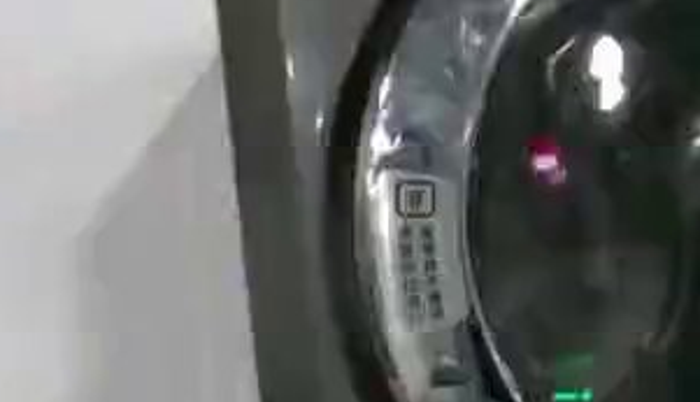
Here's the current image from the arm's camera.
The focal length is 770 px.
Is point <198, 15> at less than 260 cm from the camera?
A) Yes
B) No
A)
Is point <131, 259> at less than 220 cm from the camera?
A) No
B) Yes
B)
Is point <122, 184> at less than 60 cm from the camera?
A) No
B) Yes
A)
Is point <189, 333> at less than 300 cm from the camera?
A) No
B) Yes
B)
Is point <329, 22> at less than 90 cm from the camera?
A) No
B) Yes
B)
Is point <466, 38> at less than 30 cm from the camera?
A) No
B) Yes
A)
